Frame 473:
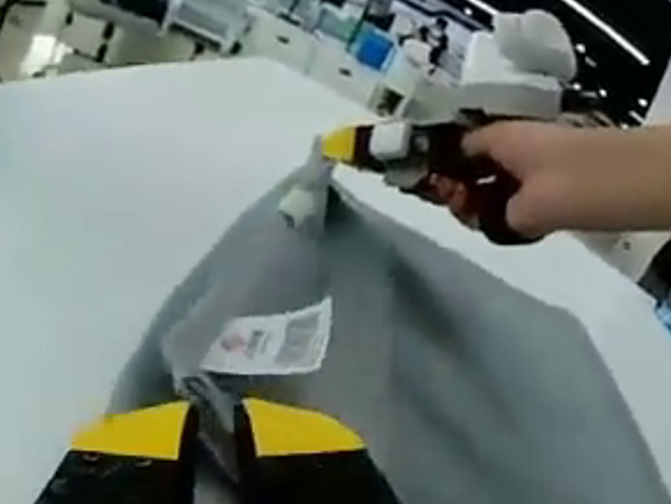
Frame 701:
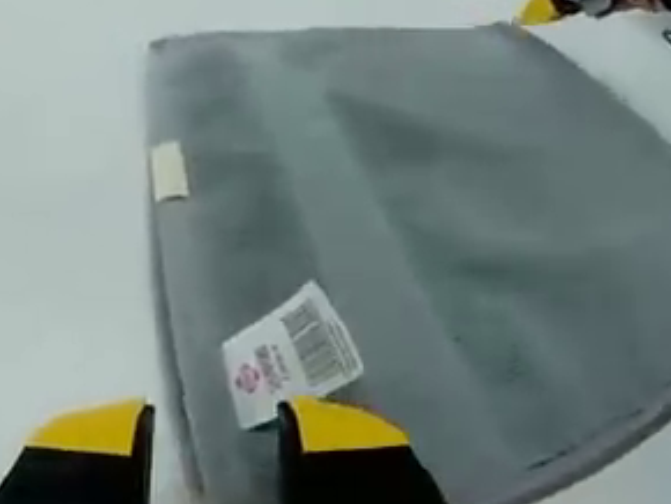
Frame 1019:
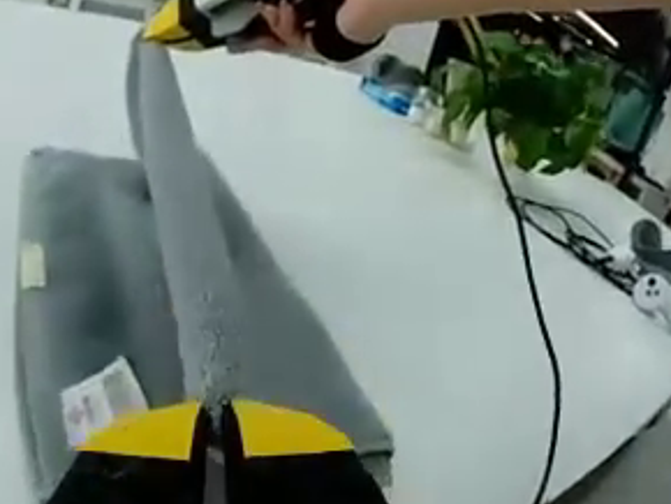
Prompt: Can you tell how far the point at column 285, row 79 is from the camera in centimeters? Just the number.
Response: 101

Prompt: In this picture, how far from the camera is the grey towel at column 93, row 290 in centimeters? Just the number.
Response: 28

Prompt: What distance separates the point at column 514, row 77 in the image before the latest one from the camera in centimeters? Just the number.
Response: 36

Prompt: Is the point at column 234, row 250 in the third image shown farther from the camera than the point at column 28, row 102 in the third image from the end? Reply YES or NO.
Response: YES

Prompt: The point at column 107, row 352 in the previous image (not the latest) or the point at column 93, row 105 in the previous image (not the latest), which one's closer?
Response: point at column 107, row 352 in the previous image (not the latest)

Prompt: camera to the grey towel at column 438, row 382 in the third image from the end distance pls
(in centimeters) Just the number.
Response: 27

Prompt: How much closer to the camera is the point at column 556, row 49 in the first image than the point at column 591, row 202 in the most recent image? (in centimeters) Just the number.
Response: 97

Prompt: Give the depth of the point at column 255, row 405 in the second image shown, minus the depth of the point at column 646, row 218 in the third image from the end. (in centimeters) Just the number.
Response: -7

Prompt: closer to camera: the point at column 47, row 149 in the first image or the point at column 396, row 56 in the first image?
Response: point at column 47, row 149 in the first image

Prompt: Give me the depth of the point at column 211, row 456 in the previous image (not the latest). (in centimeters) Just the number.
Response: 14

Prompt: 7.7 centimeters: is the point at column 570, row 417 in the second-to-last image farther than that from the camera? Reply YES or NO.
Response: YES

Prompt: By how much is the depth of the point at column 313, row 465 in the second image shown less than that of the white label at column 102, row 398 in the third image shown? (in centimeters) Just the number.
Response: 12

